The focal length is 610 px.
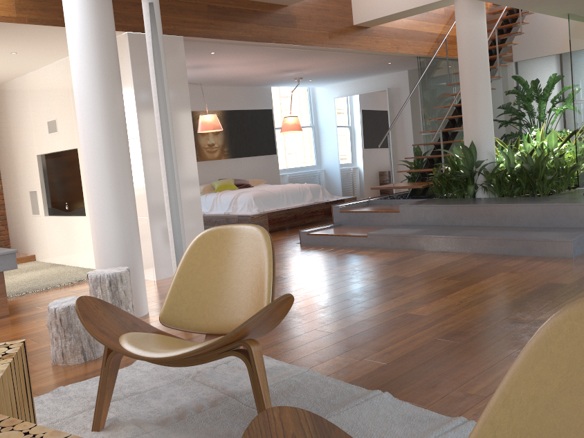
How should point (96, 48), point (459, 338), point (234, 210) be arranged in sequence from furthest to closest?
point (234, 210) → point (96, 48) → point (459, 338)

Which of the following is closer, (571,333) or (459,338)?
(571,333)

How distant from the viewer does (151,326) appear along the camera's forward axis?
2.73 metres

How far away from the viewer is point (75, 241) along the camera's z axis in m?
6.81

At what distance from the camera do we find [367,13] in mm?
7463

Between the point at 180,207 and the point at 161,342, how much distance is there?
1576 millimetres

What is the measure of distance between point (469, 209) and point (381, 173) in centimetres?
541

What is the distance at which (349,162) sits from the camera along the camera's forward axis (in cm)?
1205

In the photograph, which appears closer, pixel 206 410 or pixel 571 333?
pixel 571 333

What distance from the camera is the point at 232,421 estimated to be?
2.47 meters

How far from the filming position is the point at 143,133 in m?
5.59

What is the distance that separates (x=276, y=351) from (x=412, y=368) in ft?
2.56

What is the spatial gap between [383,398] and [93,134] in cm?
272

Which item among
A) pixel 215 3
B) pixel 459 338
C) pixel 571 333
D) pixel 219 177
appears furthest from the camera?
pixel 219 177

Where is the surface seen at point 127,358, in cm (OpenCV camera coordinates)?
(-92, 78, 345)

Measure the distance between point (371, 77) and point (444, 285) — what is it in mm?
7777

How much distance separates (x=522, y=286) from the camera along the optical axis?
418cm

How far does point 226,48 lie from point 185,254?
4800 millimetres

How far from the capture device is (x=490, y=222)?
603cm

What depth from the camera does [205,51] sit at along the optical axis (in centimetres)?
721

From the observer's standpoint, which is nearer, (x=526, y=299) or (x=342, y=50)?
(x=526, y=299)

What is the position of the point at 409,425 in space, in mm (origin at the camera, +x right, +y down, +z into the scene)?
(437, 763, 2286)

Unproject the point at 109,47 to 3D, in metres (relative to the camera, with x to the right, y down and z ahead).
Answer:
(-1.25, -1.18, 4.19)
